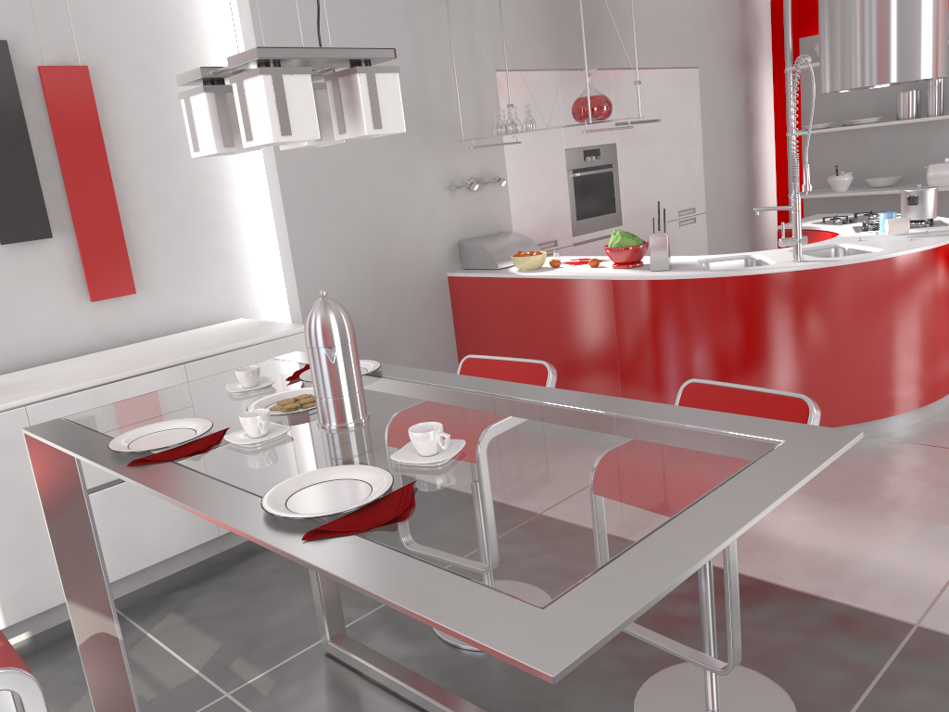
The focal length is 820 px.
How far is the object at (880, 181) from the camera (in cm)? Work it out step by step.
Edge pixels: (865, 182), (900, 178)
True size: about 27.9 cm
Size in pixels = sqrt((900 - 865)^2 + (182 - 178)^2) = 35 px
Depth = focal length * true size / size in pixels = 820 * 27.9 / 35 = 653.7 cm
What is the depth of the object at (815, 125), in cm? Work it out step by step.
Edge pixels: (802, 128), (833, 125)
True size: about 25.2 cm
Size in pixels = sqrt((833 - 802)^2 + (128 - 125)^2) = 31 px
Depth = focal length * true size / size in pixels = 820 * 25.2 / 31 = 666.6 cm
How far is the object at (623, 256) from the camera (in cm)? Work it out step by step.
Edge pixels: (604, 248), (648, 244)
True size: about 23.2 cm
Size in pixels = sqrt((648 - 604)^2 + (248 - 244)^2) = 44 px
Depth = focal length * true size / size in pixels = 820 * 23.2 / 44 = 432.4 cm
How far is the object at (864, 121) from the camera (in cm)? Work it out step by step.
Edge pixels: (842, 123), (881, 119)
True size: about 30.5 cm
Size in pixels = sqrt((881 - 842)^2 + (123 - 119)^2) = 39 px
Depth = focal length * true size / size in pixels = 820 * 30.5 / 39 = 641.3 cm
